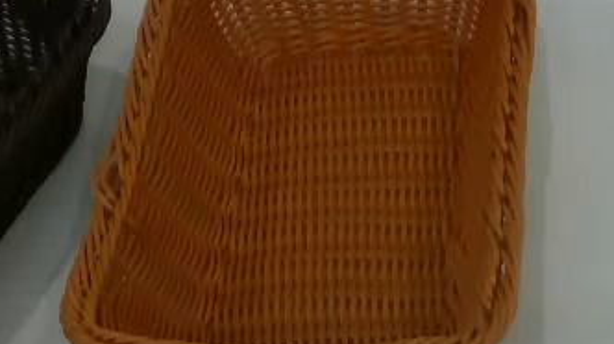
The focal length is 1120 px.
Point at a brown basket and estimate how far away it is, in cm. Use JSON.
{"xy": [322, 163], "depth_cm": 58.7}
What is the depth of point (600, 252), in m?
0.543
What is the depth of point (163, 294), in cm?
51.9
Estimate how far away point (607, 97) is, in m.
0.590
